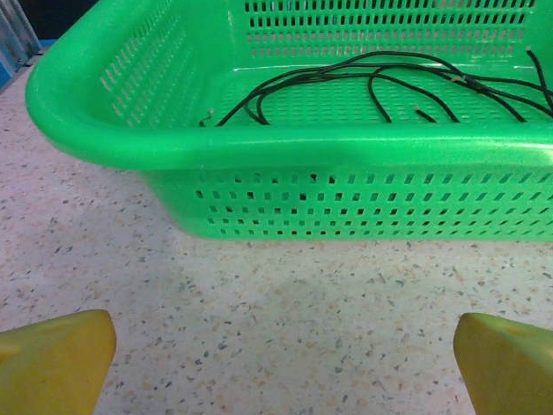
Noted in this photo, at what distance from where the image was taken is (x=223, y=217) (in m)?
0.167

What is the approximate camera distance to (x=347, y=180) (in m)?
0.134

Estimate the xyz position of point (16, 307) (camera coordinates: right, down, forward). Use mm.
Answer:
(-133, 51, 174)

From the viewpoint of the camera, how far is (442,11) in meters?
0.289

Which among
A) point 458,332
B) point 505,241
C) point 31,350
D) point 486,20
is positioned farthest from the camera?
point 486,20

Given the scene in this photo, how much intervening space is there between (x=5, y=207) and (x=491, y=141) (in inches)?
10.58

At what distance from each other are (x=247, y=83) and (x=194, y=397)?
0.818 ft

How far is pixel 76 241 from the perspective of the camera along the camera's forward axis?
20.0 cm

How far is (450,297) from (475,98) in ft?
0.617

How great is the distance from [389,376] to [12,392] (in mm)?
134

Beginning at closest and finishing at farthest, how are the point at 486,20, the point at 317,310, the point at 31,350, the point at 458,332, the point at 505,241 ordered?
1. the point at 31,350
2. the point at 458,332
3. the point at 317,310
4. the point at 505,241
5. the point at 486,20

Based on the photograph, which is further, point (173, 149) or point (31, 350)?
point (173, 149)

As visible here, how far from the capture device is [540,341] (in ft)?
0.238

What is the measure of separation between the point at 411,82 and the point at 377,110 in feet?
0.189

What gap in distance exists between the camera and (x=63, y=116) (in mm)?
116

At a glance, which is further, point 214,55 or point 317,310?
point 214,55

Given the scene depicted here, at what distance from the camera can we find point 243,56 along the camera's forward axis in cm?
31.0

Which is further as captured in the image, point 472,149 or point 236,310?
point 236,310

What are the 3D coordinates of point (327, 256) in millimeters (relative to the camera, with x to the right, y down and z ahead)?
(28, 27, 188)

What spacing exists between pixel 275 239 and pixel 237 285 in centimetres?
3.2

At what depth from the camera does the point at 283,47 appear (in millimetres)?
310

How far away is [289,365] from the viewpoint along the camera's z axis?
15.1 centimetres

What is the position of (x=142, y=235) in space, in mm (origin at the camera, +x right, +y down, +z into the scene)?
(-79, 17, 202)
